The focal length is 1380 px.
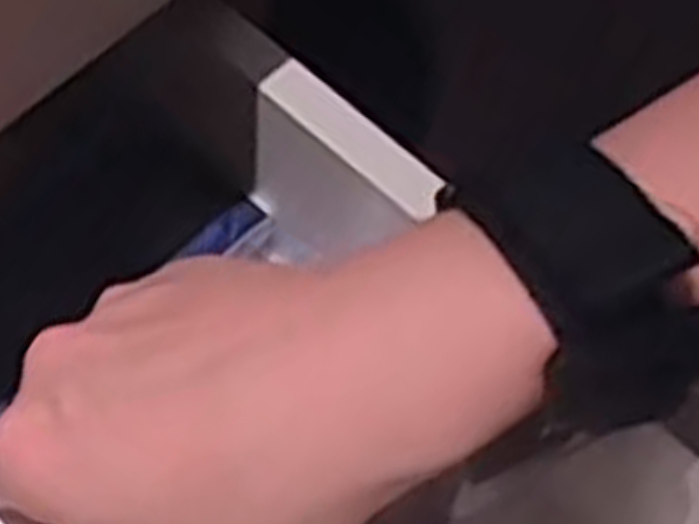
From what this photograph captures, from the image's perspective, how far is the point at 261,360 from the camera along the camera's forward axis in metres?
0.265

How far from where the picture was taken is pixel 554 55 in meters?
0.480

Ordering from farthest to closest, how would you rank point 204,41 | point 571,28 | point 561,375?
point 571,28 → point 204,41 → point 561,375

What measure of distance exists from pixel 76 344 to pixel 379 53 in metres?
0.228

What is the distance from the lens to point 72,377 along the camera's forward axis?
0.969 ft

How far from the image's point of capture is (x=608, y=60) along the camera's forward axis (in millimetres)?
474

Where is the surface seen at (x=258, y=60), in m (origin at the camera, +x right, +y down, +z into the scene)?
(-0.026, -0.058, 0.399)

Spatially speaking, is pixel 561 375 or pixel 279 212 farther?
pixel 279 212

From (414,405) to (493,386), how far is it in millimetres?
15

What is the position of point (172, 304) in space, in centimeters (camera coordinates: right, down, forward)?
(-3.8, 0.9, 29.6)

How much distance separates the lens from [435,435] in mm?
261

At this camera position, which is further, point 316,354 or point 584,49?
point 584,49

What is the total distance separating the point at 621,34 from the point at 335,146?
127 millimetres

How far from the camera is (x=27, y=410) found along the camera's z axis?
30.1 centimetres

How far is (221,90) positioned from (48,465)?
15.2 centimetres

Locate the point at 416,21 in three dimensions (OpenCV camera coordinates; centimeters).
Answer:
(2.3, -8.4, 48.9)

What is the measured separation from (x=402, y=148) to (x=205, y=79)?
6.4 centimetres

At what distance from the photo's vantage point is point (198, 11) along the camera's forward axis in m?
0.402

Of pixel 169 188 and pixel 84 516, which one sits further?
pixel 169 188

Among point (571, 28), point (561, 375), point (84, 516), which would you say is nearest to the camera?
point (561, 375)

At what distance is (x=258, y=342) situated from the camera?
267mm

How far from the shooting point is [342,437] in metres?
0.262
